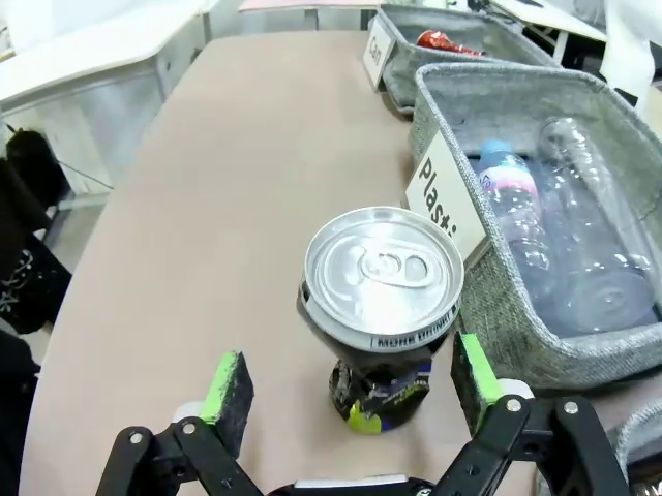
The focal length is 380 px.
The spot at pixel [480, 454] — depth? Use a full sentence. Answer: The spot at pixel [480, 454] lies at roughly 7.3cm from the camera.
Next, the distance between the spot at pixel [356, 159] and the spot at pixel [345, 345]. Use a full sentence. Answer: The Euclidean distance from the spot at pixel [356, 159] to the spot at pixel [345, 345] measures 29.1cm.
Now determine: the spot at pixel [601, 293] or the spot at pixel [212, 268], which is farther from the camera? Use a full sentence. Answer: Between the spot at pixel [601, 293] and the spot at pixel [212, 268], the greater distance from the camera belongs to the spot at pixel [212, 268].
